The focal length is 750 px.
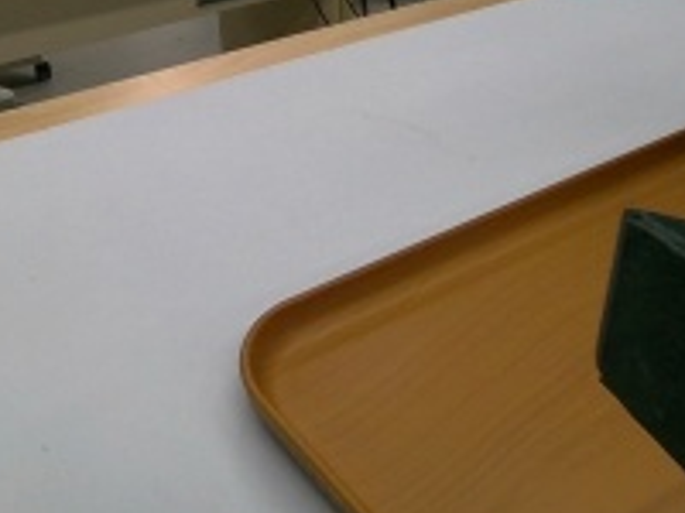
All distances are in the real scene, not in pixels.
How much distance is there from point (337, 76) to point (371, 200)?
0.497ft

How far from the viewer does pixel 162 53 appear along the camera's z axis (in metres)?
2.135

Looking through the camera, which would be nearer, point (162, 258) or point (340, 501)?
point (340, 501)

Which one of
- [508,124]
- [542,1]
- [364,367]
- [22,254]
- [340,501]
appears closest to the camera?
[340,501]

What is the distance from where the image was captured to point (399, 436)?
0.219m

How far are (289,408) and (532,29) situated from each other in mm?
384

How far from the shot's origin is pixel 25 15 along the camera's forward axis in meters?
1.294

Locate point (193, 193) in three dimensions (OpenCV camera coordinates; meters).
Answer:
(-0.068, -0.029, 0.335)

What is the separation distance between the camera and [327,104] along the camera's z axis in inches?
16.52

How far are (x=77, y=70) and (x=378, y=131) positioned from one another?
187.8cm

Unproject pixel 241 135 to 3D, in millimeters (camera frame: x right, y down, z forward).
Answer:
(-53, -64, 386)

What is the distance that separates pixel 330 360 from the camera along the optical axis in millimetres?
243

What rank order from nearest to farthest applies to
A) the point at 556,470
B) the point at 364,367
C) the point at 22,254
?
the point at 556,470 < the point at 364,367 < the point at 22,254

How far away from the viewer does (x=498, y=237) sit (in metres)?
0.299

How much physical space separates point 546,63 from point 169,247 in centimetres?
27.9

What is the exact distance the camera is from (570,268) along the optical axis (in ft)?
0.946

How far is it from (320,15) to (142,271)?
150.9cm

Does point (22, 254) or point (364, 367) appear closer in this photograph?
point (364, 367)

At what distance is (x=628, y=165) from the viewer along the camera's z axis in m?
0.340

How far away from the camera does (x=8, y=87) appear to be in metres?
1.908

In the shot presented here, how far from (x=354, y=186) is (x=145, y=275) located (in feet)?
0.353

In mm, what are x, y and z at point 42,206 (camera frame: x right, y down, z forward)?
(-137, -22, 323)

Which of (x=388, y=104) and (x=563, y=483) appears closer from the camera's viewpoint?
(x=563, y=483)
